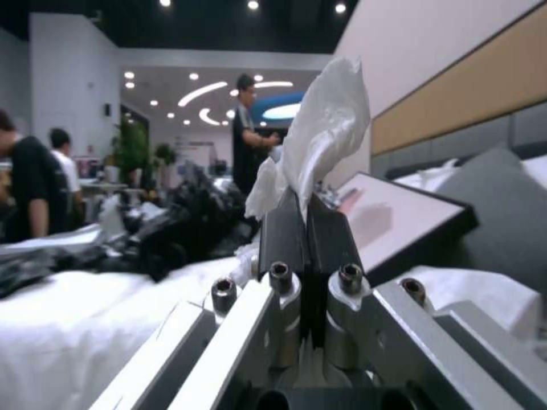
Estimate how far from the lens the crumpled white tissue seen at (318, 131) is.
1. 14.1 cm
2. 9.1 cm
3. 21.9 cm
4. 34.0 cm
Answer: 1.
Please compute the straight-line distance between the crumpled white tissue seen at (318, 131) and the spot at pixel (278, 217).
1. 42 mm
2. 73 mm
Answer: 1.
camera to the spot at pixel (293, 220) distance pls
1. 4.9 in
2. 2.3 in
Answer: 1.
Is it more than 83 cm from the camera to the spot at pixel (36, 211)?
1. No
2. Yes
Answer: 2.
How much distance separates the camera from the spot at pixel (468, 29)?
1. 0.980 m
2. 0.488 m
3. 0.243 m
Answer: 1.
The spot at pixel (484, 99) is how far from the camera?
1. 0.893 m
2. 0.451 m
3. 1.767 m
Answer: 1.
